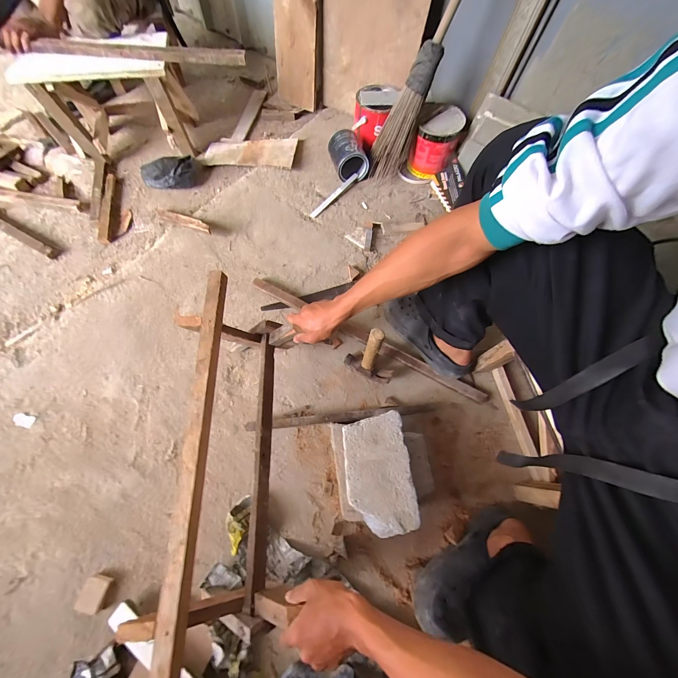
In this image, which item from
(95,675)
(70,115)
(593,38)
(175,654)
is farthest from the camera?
(70,115)

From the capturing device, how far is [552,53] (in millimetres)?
751

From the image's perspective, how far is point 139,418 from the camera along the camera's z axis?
2.252 ft

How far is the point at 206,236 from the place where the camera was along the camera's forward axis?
877mm

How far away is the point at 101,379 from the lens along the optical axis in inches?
28.13

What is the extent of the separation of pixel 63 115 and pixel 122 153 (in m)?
0.212

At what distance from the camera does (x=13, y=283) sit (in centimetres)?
85.3

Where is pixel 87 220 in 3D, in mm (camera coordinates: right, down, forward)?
(-828, -389, 940)

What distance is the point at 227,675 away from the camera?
51.1 cm

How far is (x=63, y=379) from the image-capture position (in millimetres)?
712

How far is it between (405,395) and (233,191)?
866mm

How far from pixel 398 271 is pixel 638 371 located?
30.7 centimetres

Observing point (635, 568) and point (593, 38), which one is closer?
point (635, 568)

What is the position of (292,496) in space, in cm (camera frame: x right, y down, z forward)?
(-10.4, 34.8, 63.2)

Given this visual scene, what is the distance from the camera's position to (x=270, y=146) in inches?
40.70

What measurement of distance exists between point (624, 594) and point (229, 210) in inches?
45.02

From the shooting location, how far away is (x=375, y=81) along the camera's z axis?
100.8 cm

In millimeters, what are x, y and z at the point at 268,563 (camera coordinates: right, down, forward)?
(-142, 455, 578)

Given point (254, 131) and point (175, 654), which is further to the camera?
point (254, 131)

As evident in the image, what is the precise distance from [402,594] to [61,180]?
5.190 ft

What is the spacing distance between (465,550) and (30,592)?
33.34 inches

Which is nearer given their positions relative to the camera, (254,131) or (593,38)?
(593,38)

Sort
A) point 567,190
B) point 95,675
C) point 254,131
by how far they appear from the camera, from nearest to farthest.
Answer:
point 567,190
point 95,675
point 254,131
